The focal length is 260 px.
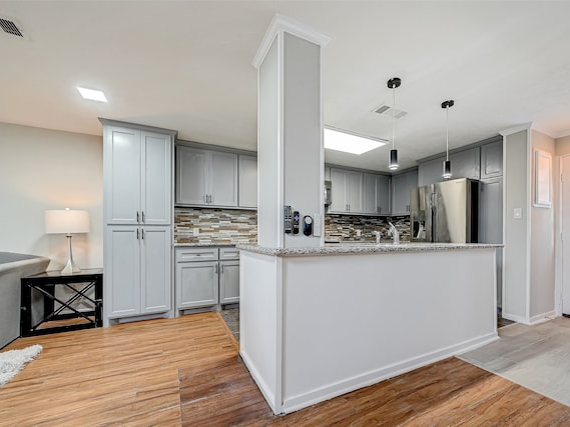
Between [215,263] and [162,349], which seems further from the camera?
[215,263]

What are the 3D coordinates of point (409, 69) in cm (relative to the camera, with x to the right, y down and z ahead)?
(98, -113, 199)

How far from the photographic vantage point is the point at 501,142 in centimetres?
330

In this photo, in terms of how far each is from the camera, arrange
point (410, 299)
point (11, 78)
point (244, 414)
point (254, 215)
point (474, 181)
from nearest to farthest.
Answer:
1. point (244, 414)
2. point (410, 299)
3. point (11, 78)
4. point (474, 181)
5. point (254, 215)

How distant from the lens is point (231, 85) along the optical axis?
2341 millimetres

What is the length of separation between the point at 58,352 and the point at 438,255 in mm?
3402

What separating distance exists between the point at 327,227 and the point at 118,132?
368cm

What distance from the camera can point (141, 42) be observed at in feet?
6.04

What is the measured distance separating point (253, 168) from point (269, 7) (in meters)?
2.81

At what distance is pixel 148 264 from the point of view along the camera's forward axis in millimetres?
3283

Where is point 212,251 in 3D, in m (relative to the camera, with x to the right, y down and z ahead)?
(-0.97, 0.52, 3.61)

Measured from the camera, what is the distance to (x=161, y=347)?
2.50 metres

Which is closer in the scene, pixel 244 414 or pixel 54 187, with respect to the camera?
pixel 244 414

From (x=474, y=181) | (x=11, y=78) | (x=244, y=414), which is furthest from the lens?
(x=474, y=181)

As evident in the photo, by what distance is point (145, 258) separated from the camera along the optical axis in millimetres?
3275

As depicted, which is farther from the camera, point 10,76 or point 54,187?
point 54,187

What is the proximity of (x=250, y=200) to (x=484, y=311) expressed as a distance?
10.6 feet

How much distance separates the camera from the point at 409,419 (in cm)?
144

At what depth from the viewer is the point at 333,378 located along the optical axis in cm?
167

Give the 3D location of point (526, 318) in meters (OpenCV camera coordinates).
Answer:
(2.82, 1.23, 2.90)

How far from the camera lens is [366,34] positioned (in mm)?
1655

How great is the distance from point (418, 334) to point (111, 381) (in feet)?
7.53

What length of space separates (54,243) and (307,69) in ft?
12.3
